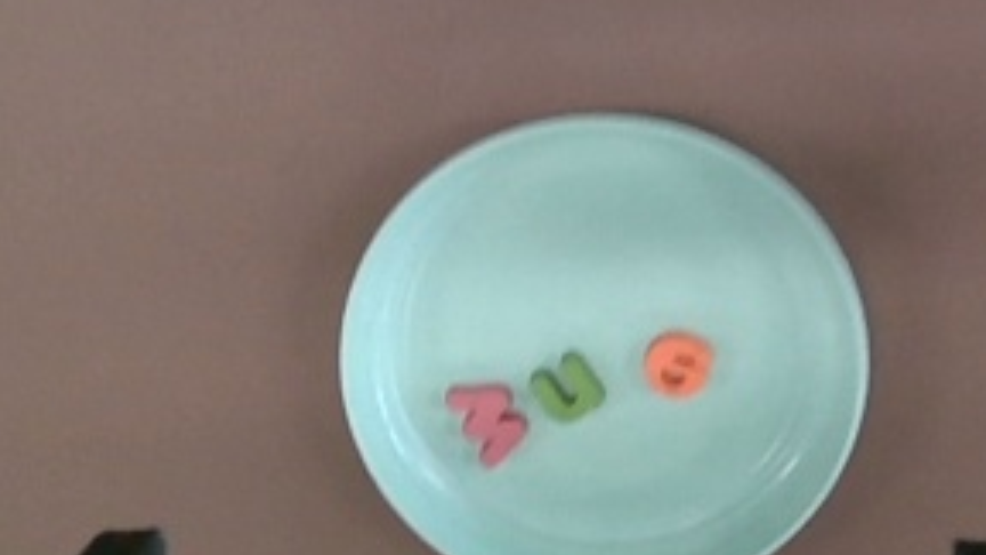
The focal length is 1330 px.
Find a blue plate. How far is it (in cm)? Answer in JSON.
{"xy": [638, 471], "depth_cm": 53.0}
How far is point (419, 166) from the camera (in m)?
0.512
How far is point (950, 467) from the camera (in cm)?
53.2
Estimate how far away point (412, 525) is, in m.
0.515
